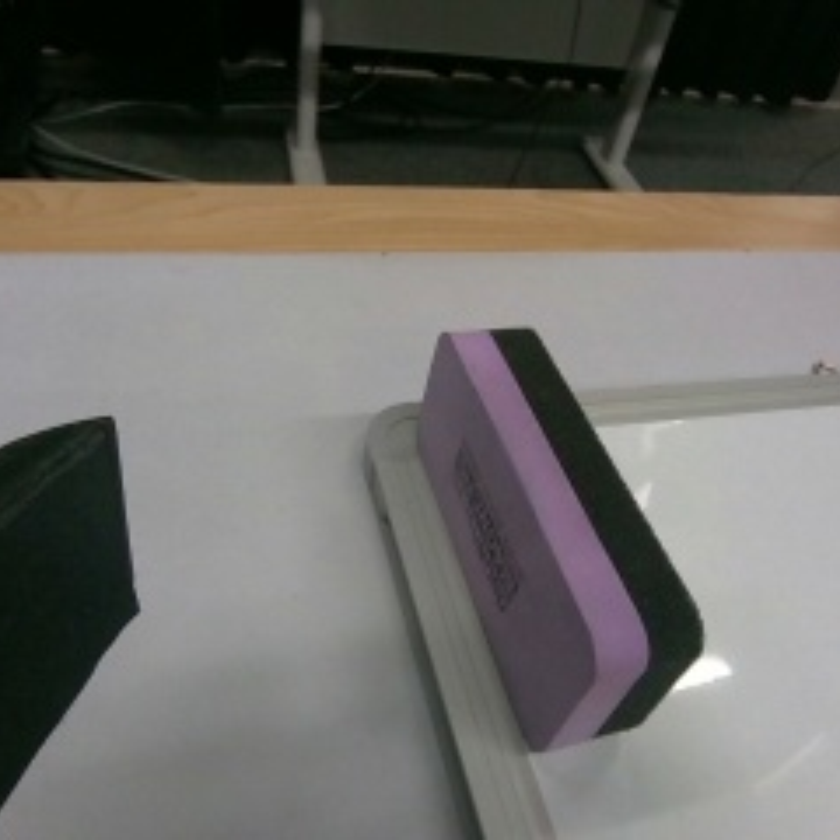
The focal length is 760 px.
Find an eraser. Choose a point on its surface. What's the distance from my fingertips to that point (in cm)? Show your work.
Where the fingertips would meet: at (488, 471), depth ≈ 11.4 cm
Eraser: at (589, 621), depth ≈ 15.9 cm
Forward = object depth - fingertip depth = 15.9 - 11.4 = 4.5 cm
Right of the fingertips ≈ 2.5 cm
Down from the fingertips ≈ 3.4 cm
Straight-line distance = √(forward² + right² + down²) = √(4.5² + 2.5² + 3.4²) = 6.2 cm
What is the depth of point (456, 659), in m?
0.200
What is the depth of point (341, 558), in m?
0.230
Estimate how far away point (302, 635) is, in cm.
21.0
